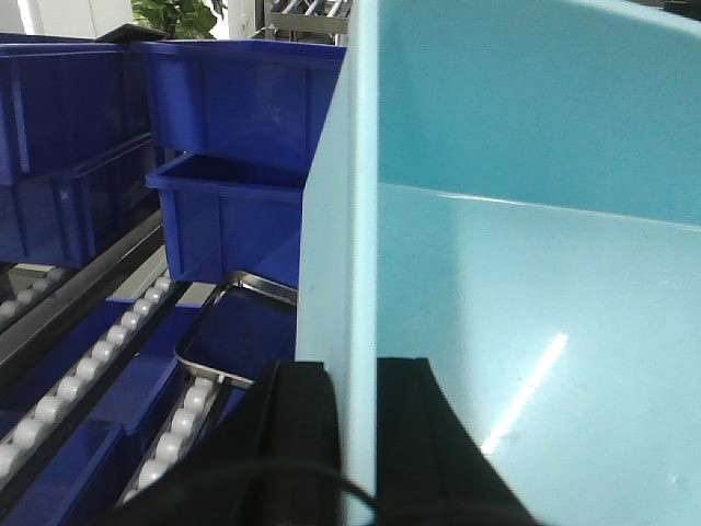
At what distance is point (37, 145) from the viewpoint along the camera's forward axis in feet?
2.362

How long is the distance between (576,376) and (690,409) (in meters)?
0.052

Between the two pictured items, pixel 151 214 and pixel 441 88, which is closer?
pixel 441 88

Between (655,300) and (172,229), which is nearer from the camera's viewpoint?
(655,300)

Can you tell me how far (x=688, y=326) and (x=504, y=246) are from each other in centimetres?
8.8

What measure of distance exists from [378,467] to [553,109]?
18.8 cm

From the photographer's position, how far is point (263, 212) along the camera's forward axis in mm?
771

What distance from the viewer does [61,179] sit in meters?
0.761

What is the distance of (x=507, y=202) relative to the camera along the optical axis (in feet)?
0.800

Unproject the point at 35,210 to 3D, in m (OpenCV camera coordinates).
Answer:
(-0.441, -0.041, 0.797)

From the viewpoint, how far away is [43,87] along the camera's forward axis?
70.5cm

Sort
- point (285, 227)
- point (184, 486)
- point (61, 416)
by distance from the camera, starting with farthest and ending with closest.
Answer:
point (285, 227) → point (61, 416) → point (184, 486)

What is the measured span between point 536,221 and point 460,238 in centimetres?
3.8

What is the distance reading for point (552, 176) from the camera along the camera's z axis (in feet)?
0.777

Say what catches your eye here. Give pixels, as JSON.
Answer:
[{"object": "thin black cable", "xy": [275, 468]}]

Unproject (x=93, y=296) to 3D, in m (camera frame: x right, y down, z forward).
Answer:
(-0.349, 0.082, 0.779)

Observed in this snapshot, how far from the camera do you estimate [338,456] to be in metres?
0.089

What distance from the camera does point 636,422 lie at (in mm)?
216
